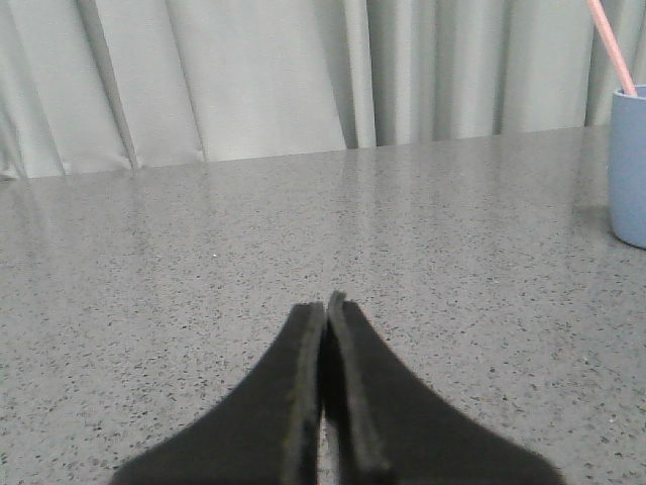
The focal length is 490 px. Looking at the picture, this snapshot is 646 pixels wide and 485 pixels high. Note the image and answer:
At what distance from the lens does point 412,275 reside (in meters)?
0.336

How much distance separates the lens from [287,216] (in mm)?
459

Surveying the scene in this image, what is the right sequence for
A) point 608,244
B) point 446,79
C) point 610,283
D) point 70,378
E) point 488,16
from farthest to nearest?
point 446,79 → point 488,16 → point 608,244 → point 610,283 → point 70,378

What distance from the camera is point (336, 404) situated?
0.091m

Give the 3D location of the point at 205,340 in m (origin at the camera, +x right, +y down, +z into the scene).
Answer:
(-0.067, 0.068, 0.282)

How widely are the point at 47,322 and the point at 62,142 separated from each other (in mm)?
403

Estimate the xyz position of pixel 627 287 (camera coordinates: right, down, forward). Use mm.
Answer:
(185, 41, 304)

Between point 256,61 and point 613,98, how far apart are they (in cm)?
43.2

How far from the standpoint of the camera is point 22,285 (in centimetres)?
36.4

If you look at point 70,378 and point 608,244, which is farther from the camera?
point 608,244

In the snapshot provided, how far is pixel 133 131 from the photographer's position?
646mm

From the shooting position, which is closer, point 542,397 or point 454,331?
point 542,397

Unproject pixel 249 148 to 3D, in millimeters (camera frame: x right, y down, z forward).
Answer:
(-102, -99, 683)

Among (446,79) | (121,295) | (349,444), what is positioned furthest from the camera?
(446,79)

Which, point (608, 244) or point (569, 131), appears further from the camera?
point (569, 131)

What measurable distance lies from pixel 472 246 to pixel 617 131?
0.403ft

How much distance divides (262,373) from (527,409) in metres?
0.175

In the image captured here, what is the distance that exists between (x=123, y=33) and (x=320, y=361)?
0.604 meters

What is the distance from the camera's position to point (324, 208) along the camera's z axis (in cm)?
47.2

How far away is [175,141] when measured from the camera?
66.2 centimetres

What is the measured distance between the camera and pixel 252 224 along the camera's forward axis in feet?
1.461

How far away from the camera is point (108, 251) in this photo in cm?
41.4

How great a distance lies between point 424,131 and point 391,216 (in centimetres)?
32.9
